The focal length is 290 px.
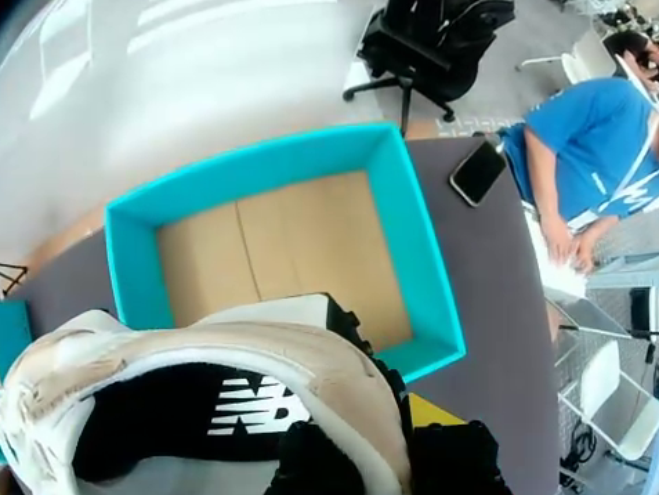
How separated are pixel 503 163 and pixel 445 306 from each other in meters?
0.38

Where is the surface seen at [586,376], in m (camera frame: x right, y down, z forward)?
(1.136, 0.555, 0.822)

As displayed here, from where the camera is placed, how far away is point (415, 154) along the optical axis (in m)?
0.49

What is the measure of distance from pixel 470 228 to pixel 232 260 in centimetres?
40.3

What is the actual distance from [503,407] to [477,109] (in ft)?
5.47

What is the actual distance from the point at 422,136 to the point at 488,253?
1092 millimetres

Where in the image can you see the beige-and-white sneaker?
(136, 350)

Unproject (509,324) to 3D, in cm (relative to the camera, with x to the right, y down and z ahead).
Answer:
(33.6, 14.0, 45.7)

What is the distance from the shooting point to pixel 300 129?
4.281 ft

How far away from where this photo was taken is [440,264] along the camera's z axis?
0.31 meters

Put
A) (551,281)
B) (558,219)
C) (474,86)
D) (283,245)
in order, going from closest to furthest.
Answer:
(283,245), (558,219), (551,281), (474,86)

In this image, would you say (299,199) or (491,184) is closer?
(299,199)

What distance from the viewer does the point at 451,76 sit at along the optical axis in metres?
0.96

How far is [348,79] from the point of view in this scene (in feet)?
4.50

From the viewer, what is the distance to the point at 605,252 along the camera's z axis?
4.657ft

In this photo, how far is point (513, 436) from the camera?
1.374ft

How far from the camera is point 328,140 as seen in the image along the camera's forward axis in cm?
33.4

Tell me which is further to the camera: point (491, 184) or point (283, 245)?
point (491, 184)
